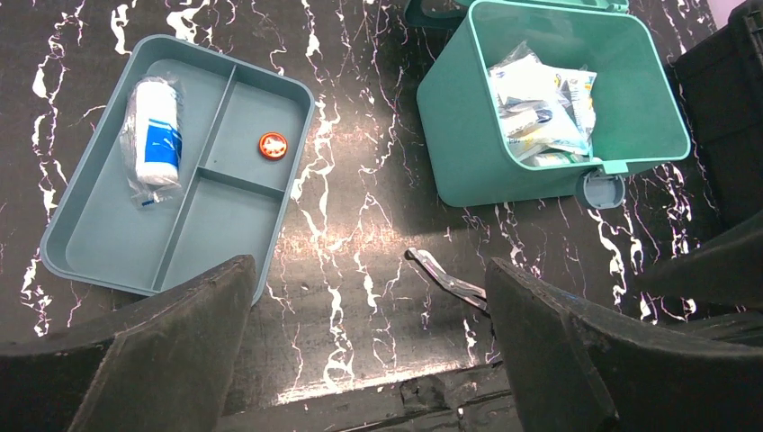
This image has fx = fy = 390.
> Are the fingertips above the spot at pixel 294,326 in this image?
yes
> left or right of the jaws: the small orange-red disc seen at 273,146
left
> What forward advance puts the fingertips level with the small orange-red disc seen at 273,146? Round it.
8 inches
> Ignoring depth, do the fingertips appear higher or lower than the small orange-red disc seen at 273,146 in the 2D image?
lower
